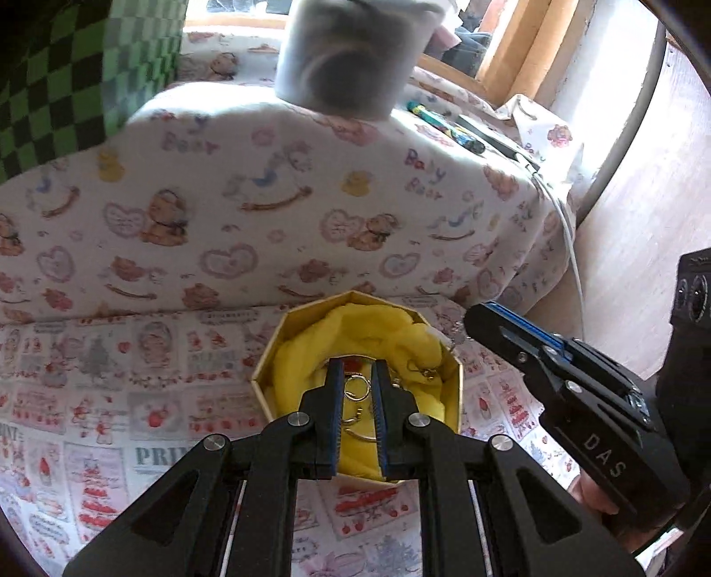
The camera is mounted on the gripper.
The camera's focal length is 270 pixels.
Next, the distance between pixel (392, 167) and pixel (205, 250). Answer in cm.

11.8 cm

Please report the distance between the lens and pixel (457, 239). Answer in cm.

20.5 cm

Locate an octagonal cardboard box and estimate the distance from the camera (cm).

(311, 312), 17.4 cm

